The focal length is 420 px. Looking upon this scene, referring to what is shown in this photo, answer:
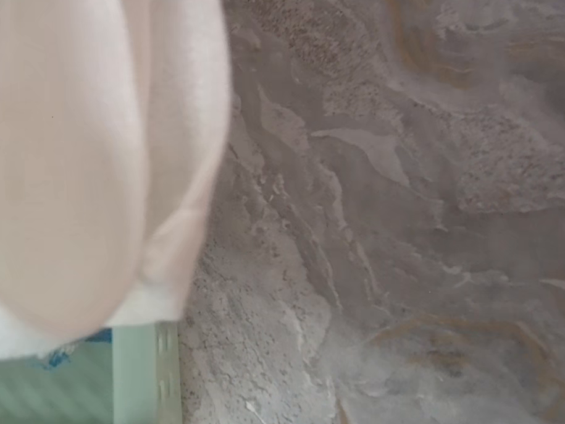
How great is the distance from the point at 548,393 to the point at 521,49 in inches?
4.24

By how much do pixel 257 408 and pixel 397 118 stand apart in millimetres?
115

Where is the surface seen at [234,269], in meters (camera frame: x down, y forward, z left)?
(0.022, 0.171, 0.020)

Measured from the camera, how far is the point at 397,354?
166 millimetres

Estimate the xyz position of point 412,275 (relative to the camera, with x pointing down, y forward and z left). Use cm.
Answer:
(2.1, 17.1, -4.2)

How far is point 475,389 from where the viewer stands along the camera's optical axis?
164 millimetres

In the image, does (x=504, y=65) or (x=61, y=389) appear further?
(x=504, y=65)

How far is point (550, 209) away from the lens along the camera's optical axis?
0.17 metres

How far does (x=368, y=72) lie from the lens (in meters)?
0.18

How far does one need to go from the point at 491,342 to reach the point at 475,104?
7.7 centimetres

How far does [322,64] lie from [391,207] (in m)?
0.06

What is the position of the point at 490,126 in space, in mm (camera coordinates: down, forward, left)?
(-27, 179, -66)

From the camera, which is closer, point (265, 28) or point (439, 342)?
point (439, 342)

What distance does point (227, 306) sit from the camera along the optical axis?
169 millimetres

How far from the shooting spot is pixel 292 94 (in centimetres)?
18.3

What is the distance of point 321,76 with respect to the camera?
0.603 ft

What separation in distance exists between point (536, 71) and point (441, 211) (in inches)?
2.11

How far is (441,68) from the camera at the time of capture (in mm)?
183

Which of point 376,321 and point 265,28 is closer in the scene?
point 376,321

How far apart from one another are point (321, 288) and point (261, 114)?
2.78 inches

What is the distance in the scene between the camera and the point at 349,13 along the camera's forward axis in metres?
0.19
